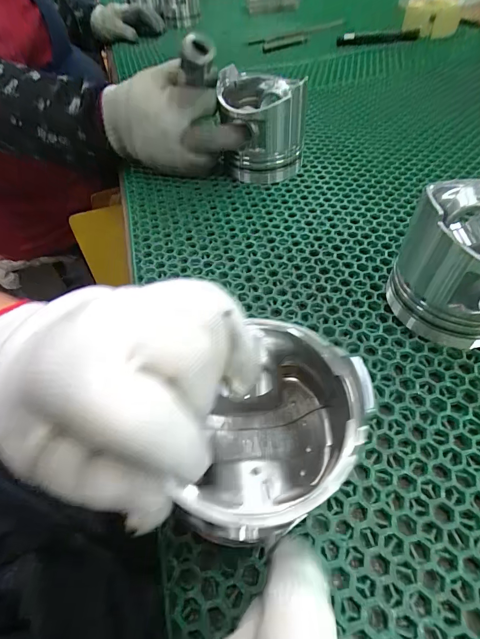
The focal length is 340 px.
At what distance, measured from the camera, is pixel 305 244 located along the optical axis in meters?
0.309

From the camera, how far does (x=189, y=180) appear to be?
380 mm

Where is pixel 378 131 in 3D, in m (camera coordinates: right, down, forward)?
(0.171, -0.233, 0.425)

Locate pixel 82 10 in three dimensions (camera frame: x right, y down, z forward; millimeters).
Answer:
(-290, -568, 631)

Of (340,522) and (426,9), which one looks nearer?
(340,522)

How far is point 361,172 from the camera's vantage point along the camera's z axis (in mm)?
370

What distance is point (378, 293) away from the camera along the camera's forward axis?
0.267m

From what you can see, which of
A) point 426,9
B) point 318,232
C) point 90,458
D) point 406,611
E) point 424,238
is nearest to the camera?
point 90,458

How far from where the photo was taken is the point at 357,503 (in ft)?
0.607

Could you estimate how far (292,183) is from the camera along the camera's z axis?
364 millimetres

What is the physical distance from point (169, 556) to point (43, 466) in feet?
0.308

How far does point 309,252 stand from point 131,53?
0.677 metres

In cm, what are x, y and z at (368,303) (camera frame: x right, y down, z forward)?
(9.8, -1.2, 26.3)

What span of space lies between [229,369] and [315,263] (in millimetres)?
173

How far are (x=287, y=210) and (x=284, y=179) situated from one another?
4.9cm

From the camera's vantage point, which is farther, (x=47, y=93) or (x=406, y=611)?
(x=47, y=93)

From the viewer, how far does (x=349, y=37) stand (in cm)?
62.2

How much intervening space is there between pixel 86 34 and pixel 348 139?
62.0cm

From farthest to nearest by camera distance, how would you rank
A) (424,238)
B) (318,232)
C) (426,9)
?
(426,9) > (318,232) > (424,238)

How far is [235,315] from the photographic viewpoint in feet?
0.495

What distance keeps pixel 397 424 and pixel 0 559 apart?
27.9 cm

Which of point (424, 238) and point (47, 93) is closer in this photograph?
point (424, 238)
